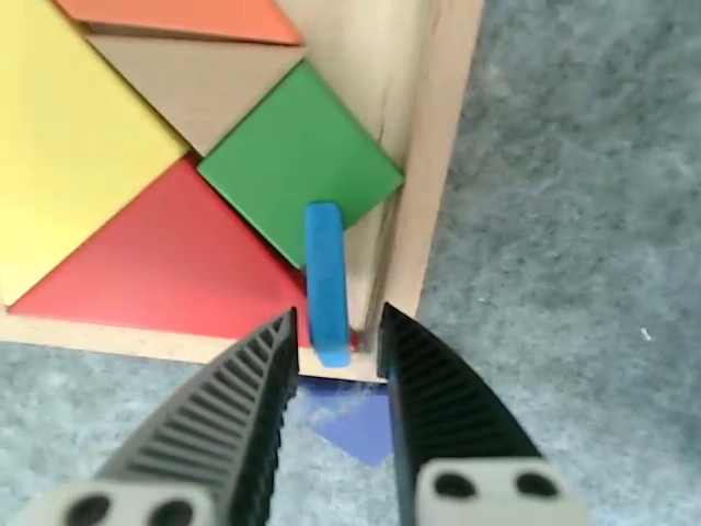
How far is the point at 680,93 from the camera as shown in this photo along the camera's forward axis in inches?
4.49

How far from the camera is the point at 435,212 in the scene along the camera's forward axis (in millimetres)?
123

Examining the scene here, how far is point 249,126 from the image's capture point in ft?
0.360

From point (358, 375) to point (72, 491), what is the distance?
86 mm

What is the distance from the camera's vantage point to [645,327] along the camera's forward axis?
144 mm

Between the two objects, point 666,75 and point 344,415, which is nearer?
point 666,75

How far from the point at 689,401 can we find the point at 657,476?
0.034 metres

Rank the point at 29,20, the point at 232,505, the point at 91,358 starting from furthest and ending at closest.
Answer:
the point at 91,358 > the point at 29,20 > the point at 232,505

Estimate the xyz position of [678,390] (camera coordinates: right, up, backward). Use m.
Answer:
(0.104, -0.041, -0.153)

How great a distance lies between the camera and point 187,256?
0.125 meters

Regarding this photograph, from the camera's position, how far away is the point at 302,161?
0.374ft

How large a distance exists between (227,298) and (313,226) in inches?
1.30

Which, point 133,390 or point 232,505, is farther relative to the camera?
point 133,390

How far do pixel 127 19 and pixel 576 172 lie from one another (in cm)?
10.6

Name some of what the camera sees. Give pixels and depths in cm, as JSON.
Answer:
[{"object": "tan triangle", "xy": [198, 92], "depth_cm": 10.7}, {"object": "yellow triangle", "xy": [66, 144], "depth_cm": 11.1}, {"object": "purple triangle", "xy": [351, 421], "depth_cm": 15.6}, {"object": "red triangle", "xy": [165, 275], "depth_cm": 12.7}, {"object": "square wooden tray", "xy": [433, 186], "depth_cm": 11.9}, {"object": "green square", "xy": [297, 164], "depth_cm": 11.4}]

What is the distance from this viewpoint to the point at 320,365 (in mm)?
143

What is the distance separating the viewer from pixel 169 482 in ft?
0.248

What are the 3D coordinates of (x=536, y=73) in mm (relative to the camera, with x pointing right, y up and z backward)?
(44, 40, -111)
